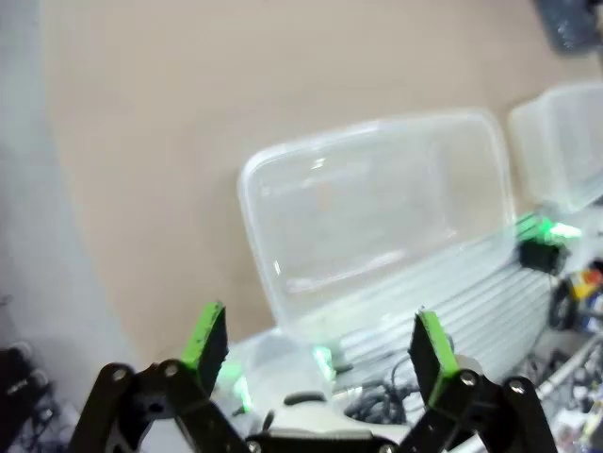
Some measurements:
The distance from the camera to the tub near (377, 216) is 0.460 metres.
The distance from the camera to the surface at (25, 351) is 1.124 metres.
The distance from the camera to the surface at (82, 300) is 1.176 metres.
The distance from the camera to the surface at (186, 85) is 0.384 metres.
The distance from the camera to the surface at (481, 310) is 0.707 metres.
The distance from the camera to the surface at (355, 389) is 0.590 metres.
